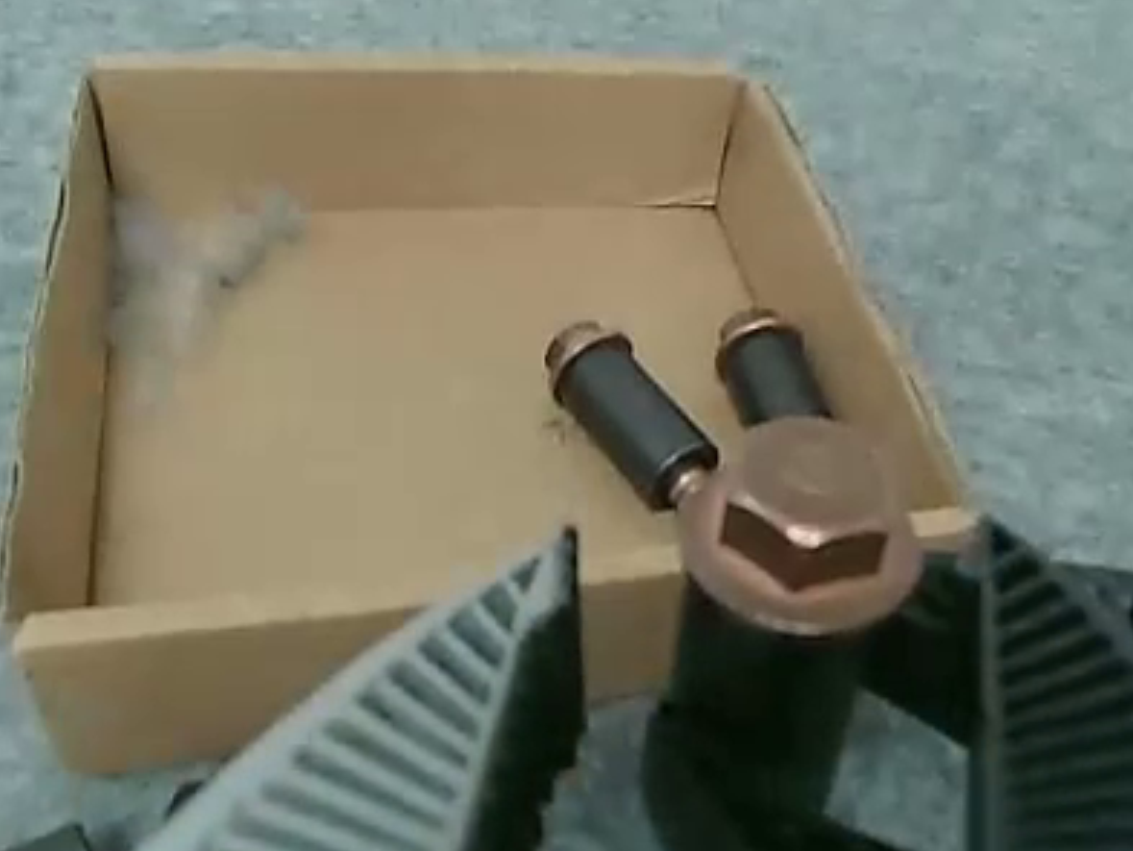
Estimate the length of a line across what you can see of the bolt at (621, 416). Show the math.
True size ≈ 2.0 cm
Edge pixels: (591, 443), (658, 384)
Apparent size = √((658 − 591)² + (443 − 384)²) = 89 px
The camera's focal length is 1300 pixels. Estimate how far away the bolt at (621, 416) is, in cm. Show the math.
Distance = focal length × true size / apparent size = 1300 × 2.0 / 89 = 29.2 cm
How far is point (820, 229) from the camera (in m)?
0.315
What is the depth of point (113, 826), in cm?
21.6
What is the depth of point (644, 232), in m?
0.361
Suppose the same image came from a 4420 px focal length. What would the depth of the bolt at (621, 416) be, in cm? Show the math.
Distance = focal length × true size / apparent size = 4420 × 2.0 / 89 = 99.3 cm
